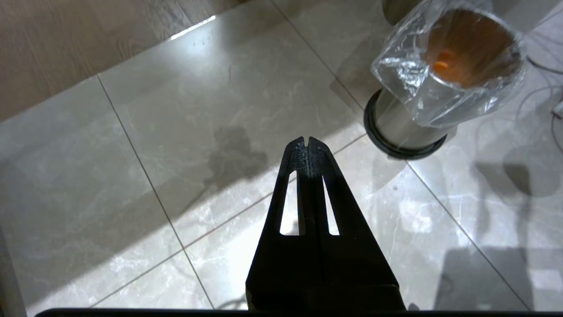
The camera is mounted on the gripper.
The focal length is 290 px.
The depth at the point at (71,130) is 81.9 cm.
From the look of it, the point at (23,18) is 97.8 cm from the camera.
Of the point at (488,205) and the point at (376,86), the camera is farther from the point at (376,86).
Out of the point at (85,97) and the point at (414,304), the one further from the camera is the point at (85,97).
The depth at the point at (532,293) is 66.5 cm.
Between the point at (532,293) and the point at (23,18), the distance is 171.9 cm.
The distance of the point at (488,205) from the point at (71,130) is about 116.9 cm.
